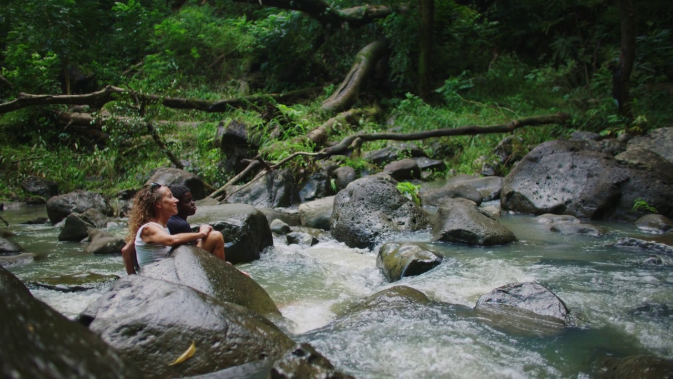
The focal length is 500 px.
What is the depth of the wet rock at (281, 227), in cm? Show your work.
Opposite edges: (269, 227), (290, 227)
Real span ≈ 30.7 cm
Span in pixels = 290 - 269 = 21 px
Depth = focal length · real span / span in pixels = 500 · 30.7 / 21 = 731.0 cm
